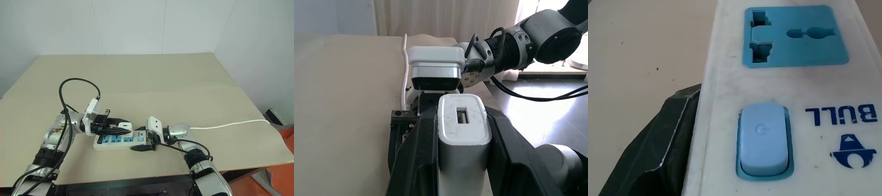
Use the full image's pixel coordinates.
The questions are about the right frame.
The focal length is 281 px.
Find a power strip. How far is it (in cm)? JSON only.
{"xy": [792, 73], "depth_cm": 7.7}
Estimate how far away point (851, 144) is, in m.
0.064
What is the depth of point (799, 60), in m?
0.081
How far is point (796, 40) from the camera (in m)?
0.088
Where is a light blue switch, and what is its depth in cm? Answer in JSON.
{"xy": [762, 138], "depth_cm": 6.5}
